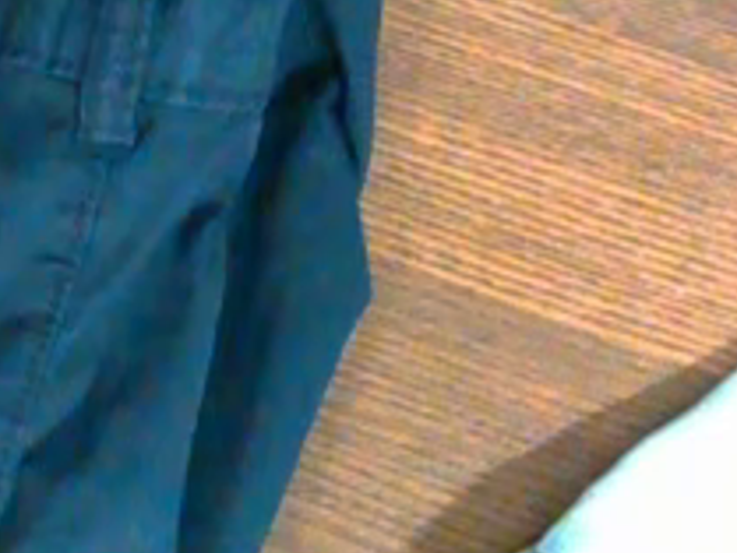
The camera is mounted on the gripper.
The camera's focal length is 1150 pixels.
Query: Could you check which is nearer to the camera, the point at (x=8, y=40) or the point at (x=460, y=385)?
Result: the point at (x=8, y=40)
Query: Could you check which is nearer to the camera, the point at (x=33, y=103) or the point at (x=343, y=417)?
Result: the point at (x=33, y=103)
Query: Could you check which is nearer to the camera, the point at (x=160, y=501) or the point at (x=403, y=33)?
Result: the point at (x=160, y=501)
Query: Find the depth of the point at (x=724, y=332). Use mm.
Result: approx. 274 mm
